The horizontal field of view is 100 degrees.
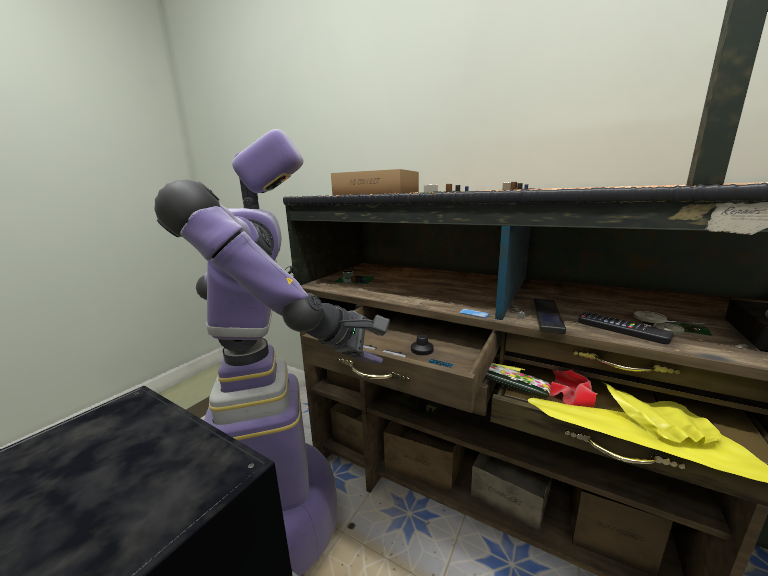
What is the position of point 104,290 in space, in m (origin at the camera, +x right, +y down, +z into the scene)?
(-1.421, 0.013, 1.650)

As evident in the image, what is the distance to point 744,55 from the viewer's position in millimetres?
496

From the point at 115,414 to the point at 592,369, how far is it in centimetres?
93.5

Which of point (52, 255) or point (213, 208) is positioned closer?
point (213, 208)

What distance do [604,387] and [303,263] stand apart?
94.4 cm

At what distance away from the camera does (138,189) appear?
5.667 feet

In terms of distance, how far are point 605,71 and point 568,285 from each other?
0.619 m

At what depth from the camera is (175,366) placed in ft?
6.574

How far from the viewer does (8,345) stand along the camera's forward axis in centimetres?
138.3

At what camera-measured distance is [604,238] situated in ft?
3.299

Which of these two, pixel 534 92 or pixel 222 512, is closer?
pixel 222 512

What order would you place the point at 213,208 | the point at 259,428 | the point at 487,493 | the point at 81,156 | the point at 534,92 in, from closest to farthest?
the point at 213,208
the point at 259,428
the point at 534,92
the point at 487,493
the point at 81,156

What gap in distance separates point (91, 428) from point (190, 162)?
1.905 meters

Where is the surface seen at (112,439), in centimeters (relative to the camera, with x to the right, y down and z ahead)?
(-37.0, 20.7, 44.3)

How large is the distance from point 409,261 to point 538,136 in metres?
0.629

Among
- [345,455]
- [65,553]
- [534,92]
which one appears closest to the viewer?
[65,553]

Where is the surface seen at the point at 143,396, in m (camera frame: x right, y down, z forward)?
(-0.398, 0.179, 0.537)

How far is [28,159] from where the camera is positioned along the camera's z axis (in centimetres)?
137.1

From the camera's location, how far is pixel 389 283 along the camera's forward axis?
1139 millimetres

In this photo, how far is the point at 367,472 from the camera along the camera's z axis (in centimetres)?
121.5

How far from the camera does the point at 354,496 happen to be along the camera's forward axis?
122.8cm

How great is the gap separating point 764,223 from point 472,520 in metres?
1.133

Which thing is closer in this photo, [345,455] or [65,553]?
[65,553]
